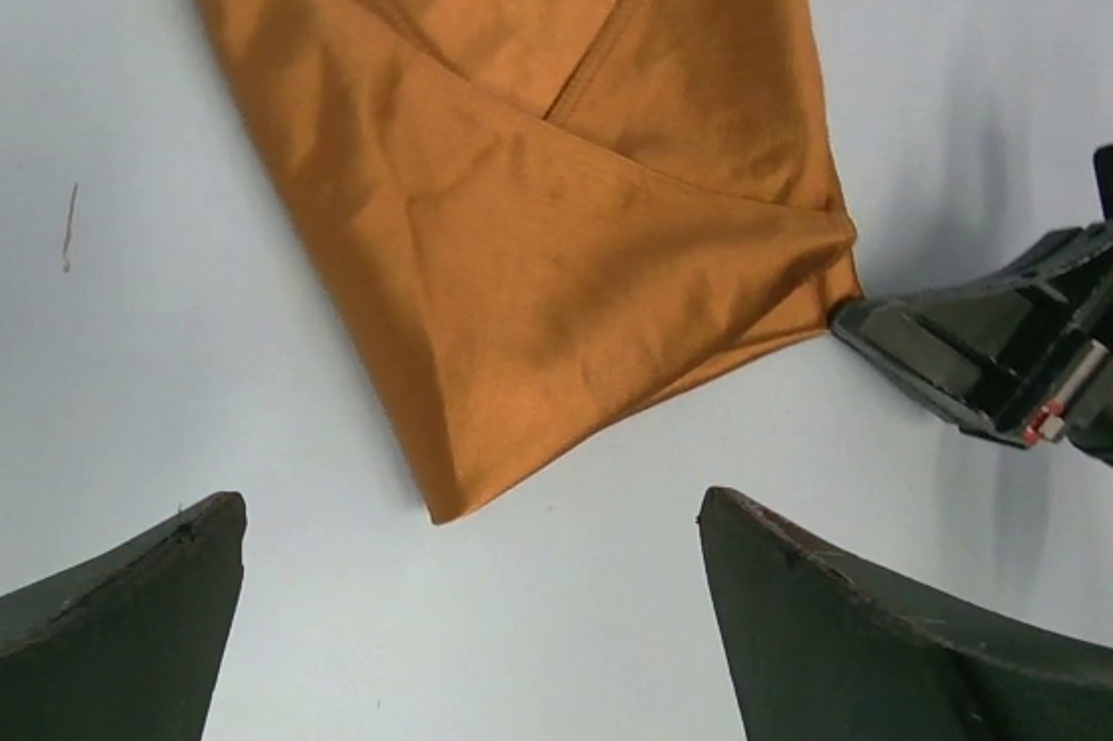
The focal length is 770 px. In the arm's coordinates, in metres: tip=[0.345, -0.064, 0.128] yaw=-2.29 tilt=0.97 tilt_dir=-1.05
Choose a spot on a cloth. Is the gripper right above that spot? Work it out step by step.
Cloth: at (542, 144)
Where the gripper would land: (312, 464)
Error right in the picture ≈ 0.079 m
Error up in the picture ≈ 0.112 m
Picture right, in the arm's axes = (cos(yaw), sin(yaw)) = (cos(-2.29), sin(-2.29)) = (-0.659, -0.752)
Picture up, in the arm's axes = (-sin(yaw), cos(yaw)) = (0.752, -0.659)
Move = error right · picture right + error up · picture up = 0.079 · (-0.659, -0.752) + 0.112 · (0.752, -0.659) = (0.032, -0.133) m
Goal = tip + move = (0.345, -0.064) + (0.032, -0.133) = (0.377, -0.197) m
Length of the move = √(0.032² + (-0.133)²) = 0.137 m
Lined up (within 0.02 m)? 0.137 ≥ 0.02, so no
